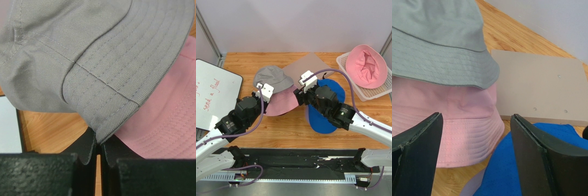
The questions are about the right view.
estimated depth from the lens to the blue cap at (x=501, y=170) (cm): 20.6
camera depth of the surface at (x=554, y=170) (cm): 6.6
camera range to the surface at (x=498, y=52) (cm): 56.1
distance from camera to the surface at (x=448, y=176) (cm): 37.0
